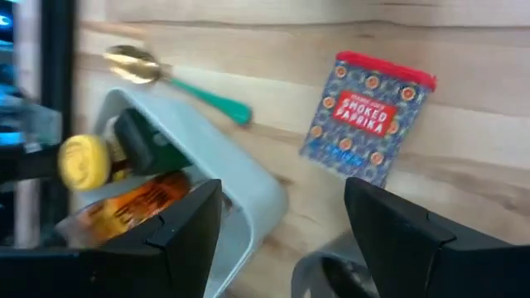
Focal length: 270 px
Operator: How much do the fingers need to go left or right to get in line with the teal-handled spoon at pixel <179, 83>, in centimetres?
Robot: To be in line with the teal-handled spoon at pixel <179, 83>, the fingertips should slide 10.8 cm to the left.
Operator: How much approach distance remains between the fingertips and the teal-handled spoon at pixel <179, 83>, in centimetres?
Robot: Depth-wise, along the approach, the teal-handled spoon at pixel <179, 83> lies in front of the fingers by 22.1 cm.
